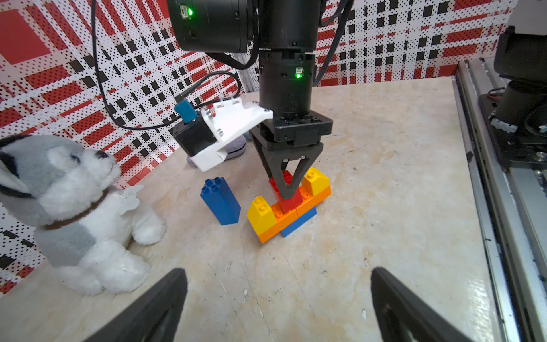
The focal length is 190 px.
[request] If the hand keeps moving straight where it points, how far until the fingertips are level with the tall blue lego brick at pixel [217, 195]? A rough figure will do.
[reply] around 0.18 metres
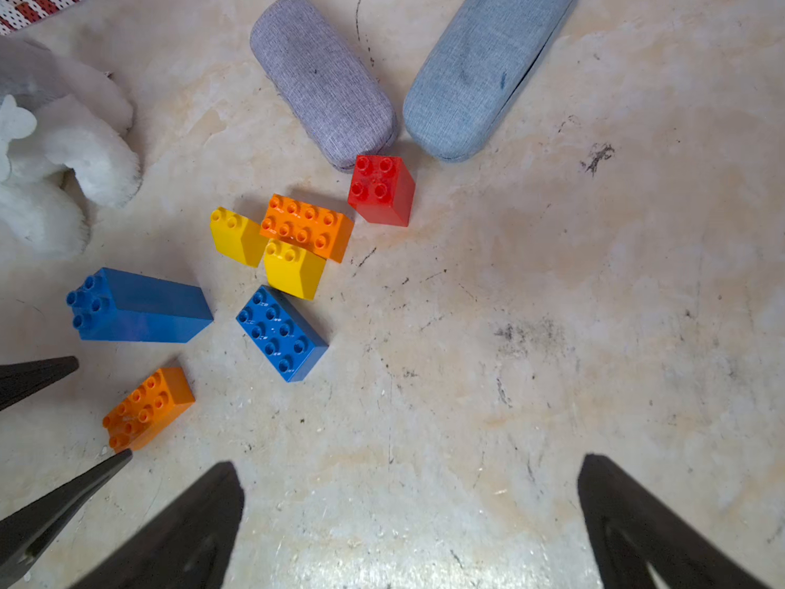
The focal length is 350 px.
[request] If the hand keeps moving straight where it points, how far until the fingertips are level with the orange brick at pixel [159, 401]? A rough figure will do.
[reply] around 0.14 metres
